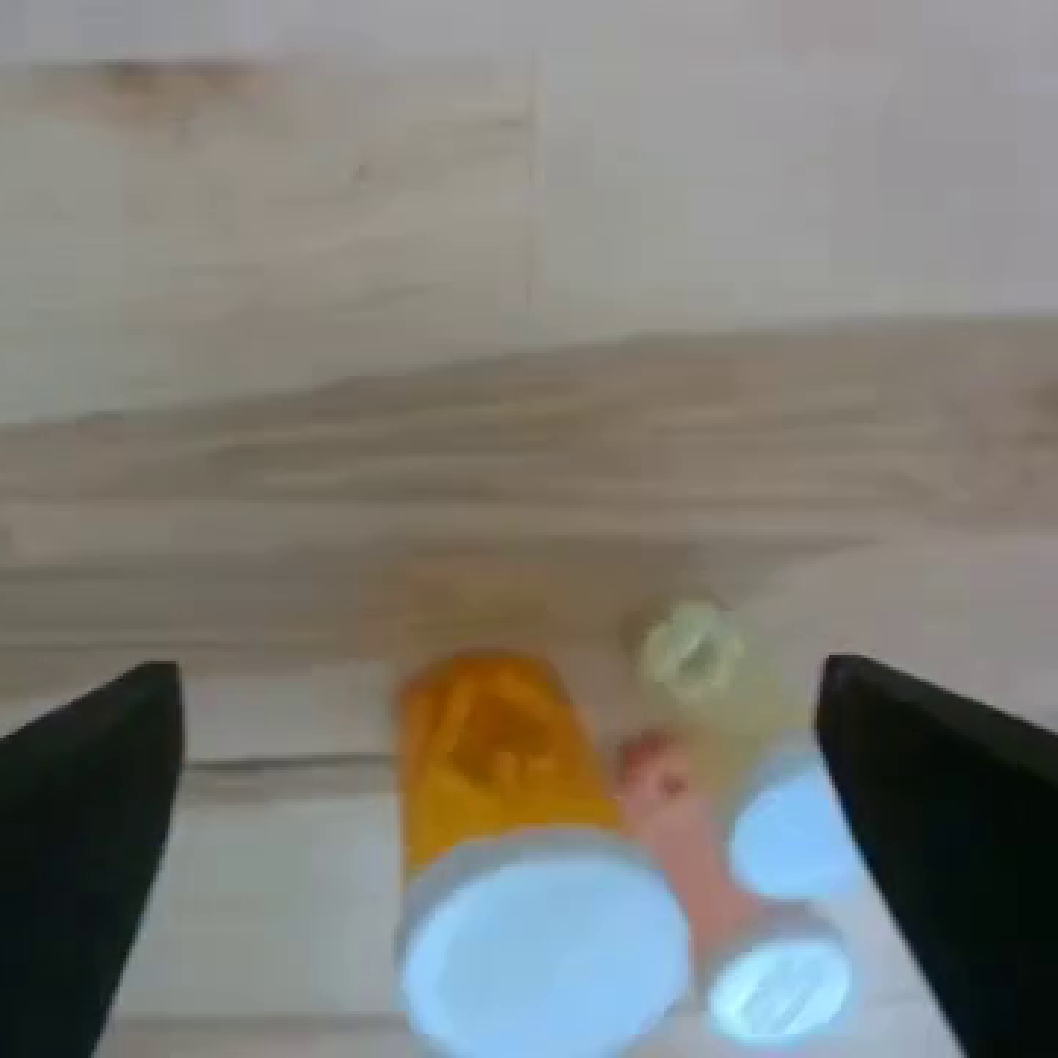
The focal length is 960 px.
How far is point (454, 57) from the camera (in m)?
0.153
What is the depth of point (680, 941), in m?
0.144
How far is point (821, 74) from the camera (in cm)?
15.9
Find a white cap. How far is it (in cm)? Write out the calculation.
Pixel: (545, 968)
Edges: (401, 943), (689, 943)
Apparent size = 689 - 401 = 288 px
Real size ~ 4.4 cm
Distance from the camera = focal length * real size / apparent size = 960 * 4.4 / 288 = 14.7 cm
